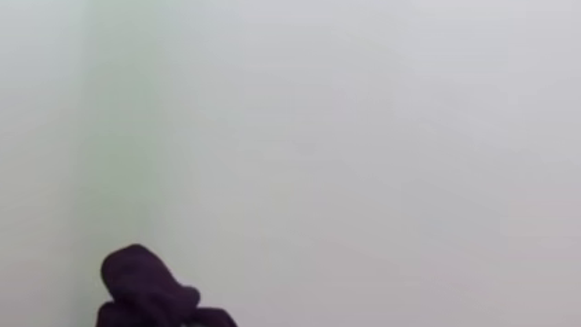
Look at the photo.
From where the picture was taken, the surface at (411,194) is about twenty-two inches away.
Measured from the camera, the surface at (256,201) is twenty-one inches away.
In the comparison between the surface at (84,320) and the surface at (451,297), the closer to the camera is the surface at (84,320).
